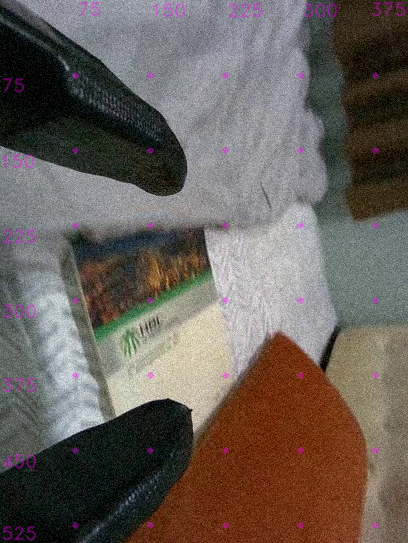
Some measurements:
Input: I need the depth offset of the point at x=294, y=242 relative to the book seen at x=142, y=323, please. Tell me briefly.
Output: It's 19.1 inches farther away.
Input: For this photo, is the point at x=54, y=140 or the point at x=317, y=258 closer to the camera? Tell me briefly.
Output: Closer: the point at x=54, y=140
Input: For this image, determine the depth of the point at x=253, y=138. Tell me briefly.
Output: Looks like 22.9 inches.
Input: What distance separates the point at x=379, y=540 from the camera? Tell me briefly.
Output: The camera is 17.4 inches from the point at x=379, y=540.
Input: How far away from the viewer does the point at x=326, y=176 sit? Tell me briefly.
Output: Close to 38.3 inches.
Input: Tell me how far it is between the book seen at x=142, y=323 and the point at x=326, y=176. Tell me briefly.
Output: My estimate is 32.4 inches.
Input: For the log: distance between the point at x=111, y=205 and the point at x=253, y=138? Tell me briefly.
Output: approx 15.9 inches
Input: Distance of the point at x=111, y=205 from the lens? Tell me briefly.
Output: The camera is 10.0 inches from the point at x=111, y=205.
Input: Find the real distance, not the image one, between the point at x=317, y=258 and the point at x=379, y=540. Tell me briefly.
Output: Around 26.5 inches, point to point.
